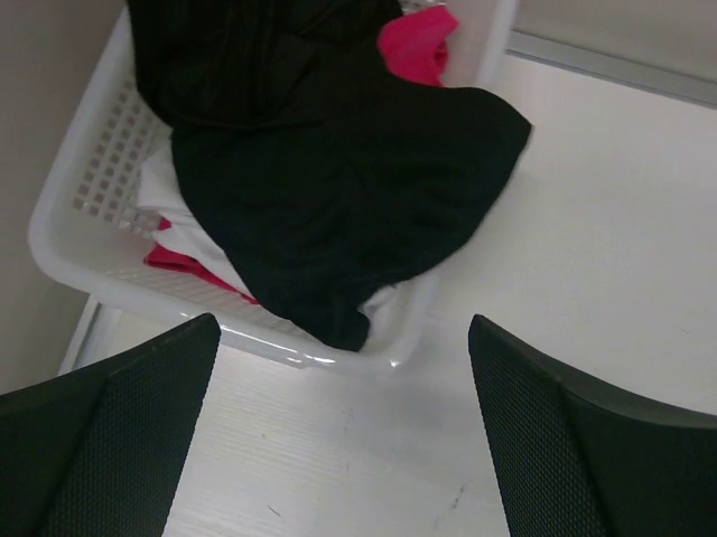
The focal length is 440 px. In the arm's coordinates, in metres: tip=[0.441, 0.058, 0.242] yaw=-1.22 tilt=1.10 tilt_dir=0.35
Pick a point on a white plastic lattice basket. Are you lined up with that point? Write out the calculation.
White plastic lattice basket: pixel (91, 243)
Going straight down, the gripper lands at: (347, 342)
Gap right in the image: about -0.182 m
Gap up in the image: about 0.069 m
Image right, in the arm's axes = (cos(yaw), sin(yaw)) = (cos(-1.22), sin(-1.22)) = (0.344, -0.939)
Image up, in the arm's axes = (-sin(yaw), cos(yaw)) = (0.939, 0.344)
Move = gap right * image right + gap up * image up = -0.182 * (0.344, -0.939) + 0.069 * (0.939, 0.344) = (0.002, 0.195) m
Goal = tip + move = (0.441, 0.058) + (0.002, 0.195) = (0.443, 0.253) m
Length of the move = sqrt(0.002^2 + 0.195^2) = 0.195 m
Lined up (within 0.02 m)? 0.195 >= 0.02, so no
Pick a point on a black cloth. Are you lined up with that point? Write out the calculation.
Black cloth: pixel (329, 212)
Going straight down, the gripper lands at: (347, 342)
Gap right in the image: about -0.013 m
Gap up in the image: about 0.084 m
Image right, in the arm's axes = (cos(yaw), sin(yaw)) = (cos(-1.22), sin(-1.22)) = (0.344, -0.939)
Image up, in the arm's axes = (-sin(yaw), cos(yaw)) = (0.939, 0.344)
Move = gap right * image right + gap up * image up = -0.013 * (0.344, -0.939) + 0.084 * (0.939, 0.344) = (0.074, 0.041) m
Goal = tip + move = (0.441, 0.058) + (0.074, 0.041) = (0.515, 0.099) m
Length of the move = sqrt(0.074^2 + 0.041^2) = 0.085 m
Lined up (within 0.02 m)? 0.085 >= 0.02, so no
